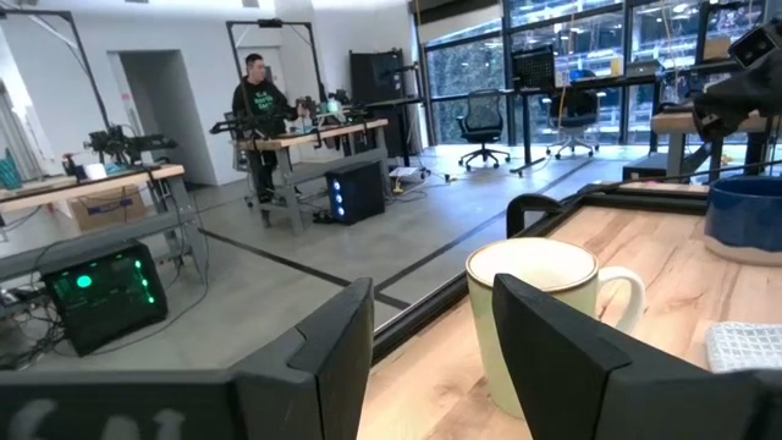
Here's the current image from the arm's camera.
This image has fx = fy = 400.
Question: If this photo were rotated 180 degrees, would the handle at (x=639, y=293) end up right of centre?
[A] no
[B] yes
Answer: [A] no

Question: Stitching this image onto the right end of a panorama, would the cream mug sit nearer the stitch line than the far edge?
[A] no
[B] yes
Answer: [A] no

